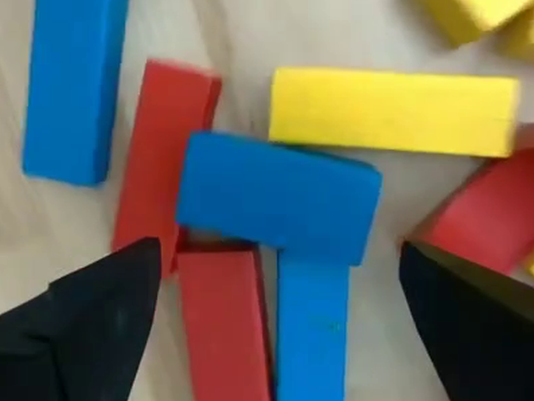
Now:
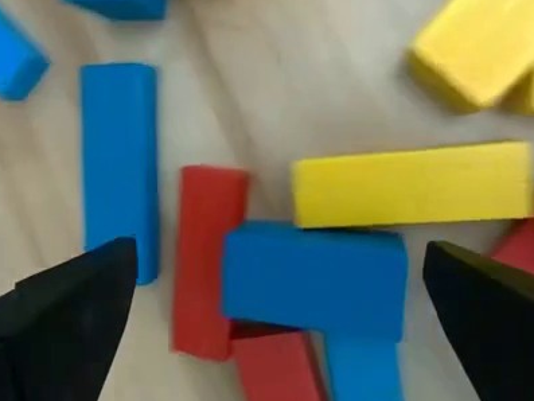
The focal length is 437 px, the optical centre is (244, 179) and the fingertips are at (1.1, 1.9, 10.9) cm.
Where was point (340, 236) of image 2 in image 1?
[312, 155]
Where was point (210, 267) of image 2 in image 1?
[165, 171]
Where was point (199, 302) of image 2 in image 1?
[149, 209]
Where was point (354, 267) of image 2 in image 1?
[323, 184]
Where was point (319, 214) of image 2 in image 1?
[293, 128]
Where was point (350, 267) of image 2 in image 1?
[318, 184]
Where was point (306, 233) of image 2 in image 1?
[275, 146]
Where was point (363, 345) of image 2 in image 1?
[318, 265]
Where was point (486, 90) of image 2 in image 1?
[492, 11]
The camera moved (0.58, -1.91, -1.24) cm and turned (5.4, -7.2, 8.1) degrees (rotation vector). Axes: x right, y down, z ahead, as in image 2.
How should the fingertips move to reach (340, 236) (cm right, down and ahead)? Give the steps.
Same point in image 1: (312, 155)
Lens distortion: small
Corrected for the turn = (312, 155) rotated by (-5.4, 7.2, -8.1) degrees = (368, 183)
Disparity in y = 183 - 236 = -53 px
Pixels from centre = 183 - 179 = 4 px
Depth = (focal length * move down - pixels from centre * move ahead) / disparity = (437 * (-1.91) - 4 * (-1.24)) / (-53) = (-834.67 - (-4.96)) / (-53) = -829.71 / (-53) = 15.7 cm
Right of the camera = (x - centre x) * depth / focal length = (340 - 244) * 15.7 / 437 = 3.4 cm
Down from the camera = (y - centre y) * depth / focal length = (236 - 179) * 15.7 / 437 = 2.0 cm
Offset = (right, down, depth) - fingertips = (3.4, 2.0, 15.7) - (1.1, 1.9, 10.9) = (2.3, 0.1, 4.8) cm
If I closed now, would that point be between the fingertips? no
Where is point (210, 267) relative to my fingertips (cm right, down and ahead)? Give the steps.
Same point in image 1: (165, 171)
Lens distortion: small
Corrected for the turn = (165, 171) rotated by (-5.4, 7.2, -8.1) degrees = (223, 219)
Disparity in y = 219 - 267 = -48 px
Pixels from centre = 219 - 179 = 40 px
Depth = (focal length * move down - pixels from centre * move ahead) / disparity = (437 * (-1.91) - 40 * (-1.24)) / (-48) = (-834.67 - (-49.6)) / (-48) = -785.07 / (-48) = 16.4 cm
Right of the camera = (x - centre x) * depth / focal length = (210 - 244) * 16.4 / 437 = -1.3 cm
Down from the camera = (y - centre y) * depth / focal length = (267 - 179) * 16.4 / 437 = 3.3 cm
Offset = (right, down, depth) - fingertips = (-1.3, 3.3, 16.4) - (1.1, 1.9, 10.9) = (-2.4, 1.4, 5.5) cm
If I closed now, would that point be between the fingertips? no
